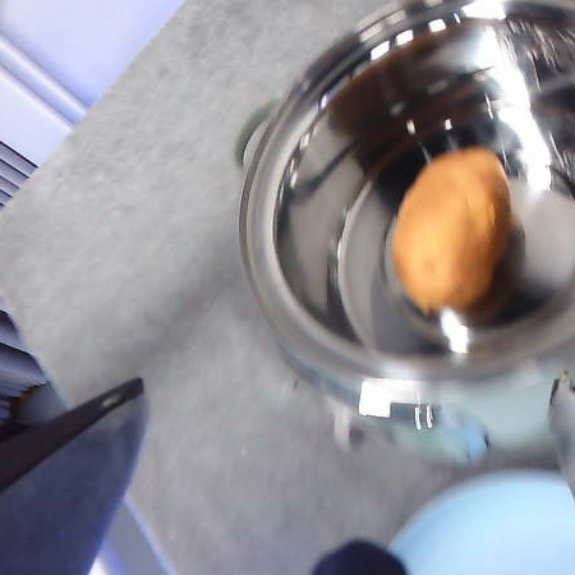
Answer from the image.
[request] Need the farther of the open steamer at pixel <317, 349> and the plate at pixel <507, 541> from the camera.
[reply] The plate.
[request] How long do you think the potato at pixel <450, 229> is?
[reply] About 9.7 cm.
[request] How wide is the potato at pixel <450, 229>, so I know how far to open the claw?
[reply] About 6.4 cm.
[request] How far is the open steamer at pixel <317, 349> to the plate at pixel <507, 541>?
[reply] About 15.8 cm.
